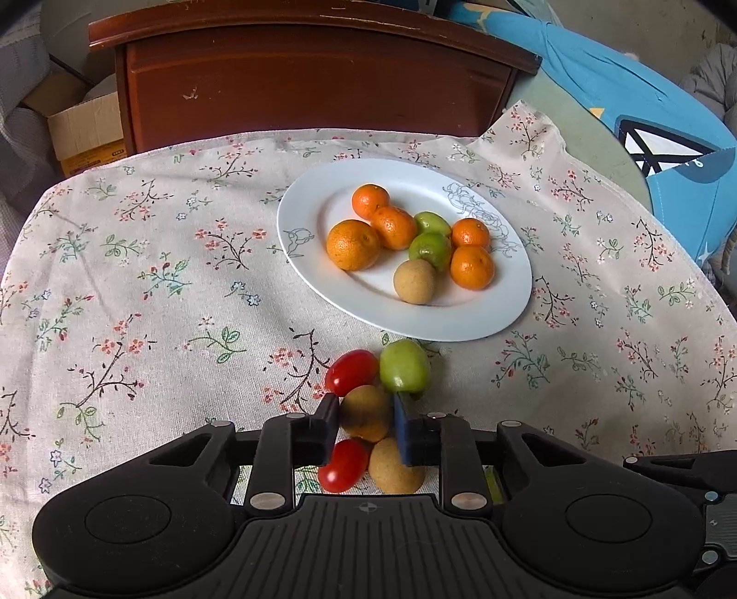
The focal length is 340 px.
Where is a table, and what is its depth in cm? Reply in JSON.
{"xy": [137, 286], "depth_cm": 19.1}
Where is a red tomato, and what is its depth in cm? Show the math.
Pixel: (351, 371)
Edge pixels: (325, 383), (377, 360)
Size in pixels = √((377 − 325)² + (383 − 360)²) = 57 px
Physical size ≈ 3.0 cm
Depth = focal length × physical size ÷ size in pixels = 340 × 3.0 ÷ 57 = 17.9 cm
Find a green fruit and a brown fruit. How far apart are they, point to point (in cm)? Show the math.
Green fruit: at (404, 365), depth ≈ 17.3 cm
Brown fruit: at (365, 412), depth ≈ 14.2 cm
Offset in the image plane ≈ 2.5 cm
Depth offset = 17.3 − 14.2 = 3.1 cm
Total distance = √(offset in the image plane² + depth offset²) = √(2.5² + 3.1²) = 4.0 cm
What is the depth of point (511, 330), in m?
0.231
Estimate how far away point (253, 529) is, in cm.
5.2
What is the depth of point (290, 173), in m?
0.290
